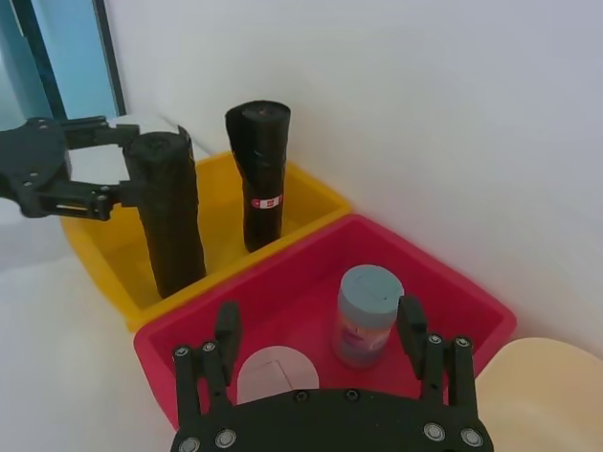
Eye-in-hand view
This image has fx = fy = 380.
Operator: Guess how far the garbage bag at column 169, row 217 is from the lens. (Unit: mm) Number only.
Robot: 292
Operator: depth from camera for the point at column 232, row 110
(Unit: mm) Number only.
Robot: 327
Operator: Tell me the distance from the viewpoint to the point at column 242, row 122. (Unit: mm) Number only.
Robot: 311
